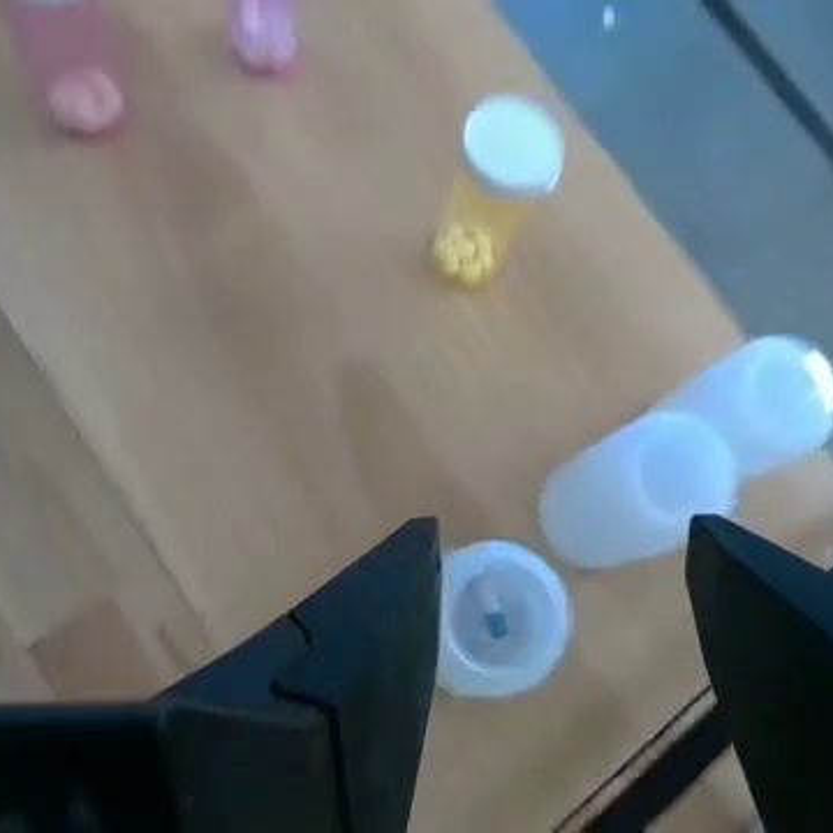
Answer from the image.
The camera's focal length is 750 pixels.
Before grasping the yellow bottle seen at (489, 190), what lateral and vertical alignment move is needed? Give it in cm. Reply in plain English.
1.5 centimetres to the left and 4.2 centimetres up, then it's aligned.

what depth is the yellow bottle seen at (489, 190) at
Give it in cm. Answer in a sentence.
That's 19.1 centimetres.

